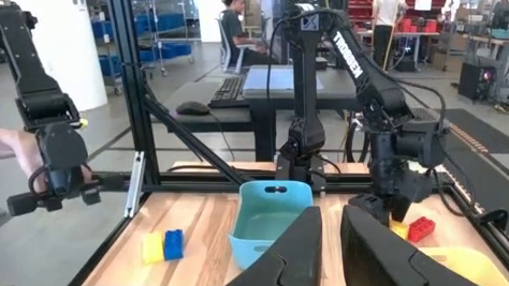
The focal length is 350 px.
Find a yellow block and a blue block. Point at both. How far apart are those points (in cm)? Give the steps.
Yellow block: at (151, 247), depth: about 62.7 cm
Blue block: at (173, 235), depth: about 64.5 cm
Difference in the image plane: about 3.8 cm
Depth difference = 64.5 - 62.7 = 1.8 cm
Total distance = sqrt(difference in the image plane^2 + depth difference^2) = sqrt(3.8^2 + 1.8^2) = 4.2 cm
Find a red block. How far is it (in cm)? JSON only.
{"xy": [421, 226], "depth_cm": 69.5}
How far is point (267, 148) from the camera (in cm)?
125.5
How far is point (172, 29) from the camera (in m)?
5.05
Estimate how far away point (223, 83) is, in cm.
154.1
